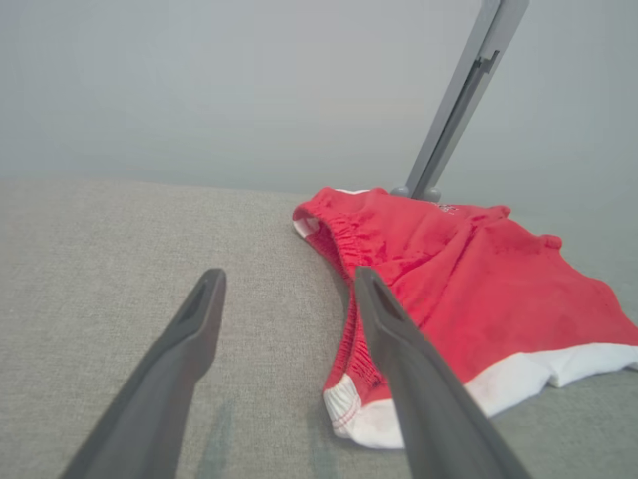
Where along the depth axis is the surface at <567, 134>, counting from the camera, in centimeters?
64.4 centimeters
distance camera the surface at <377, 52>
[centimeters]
49.6 centimeters
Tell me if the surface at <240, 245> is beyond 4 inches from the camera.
yes
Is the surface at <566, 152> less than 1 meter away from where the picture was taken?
yes
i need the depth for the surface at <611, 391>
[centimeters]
22.3 centimeters
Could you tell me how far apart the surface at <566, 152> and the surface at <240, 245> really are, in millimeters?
709 millimeters
